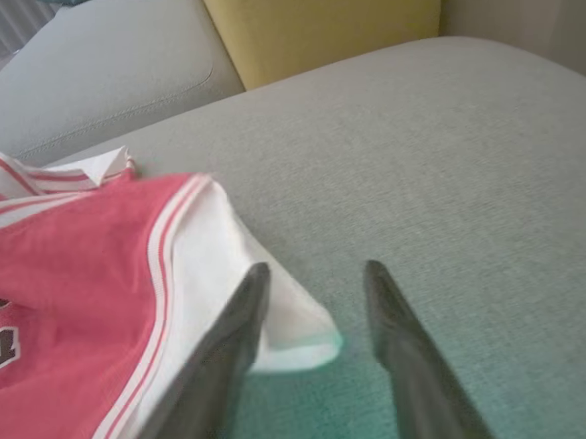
| the white sleeve at 219,265 depth (inches) | 6 |
| range to pixel 67,104 (inches) | 21 |
| straight-line distance the white sleeve at 219,265 to pixel 346,209 (inches) | 3 |
| pixel 370,87 / pixel 31,55 distance (inches) | 35 |
| pixel 462,60 to pixel 47,366 straight line (inches) | 16 |
| pixel 462,60 depth (from camera) (inches) | 13 |
| front-most of pixel 370,87, pixel 31,55 | pixel 370,87 |
| pixel 358,256 distance from viewpoint (inches) | 7 |
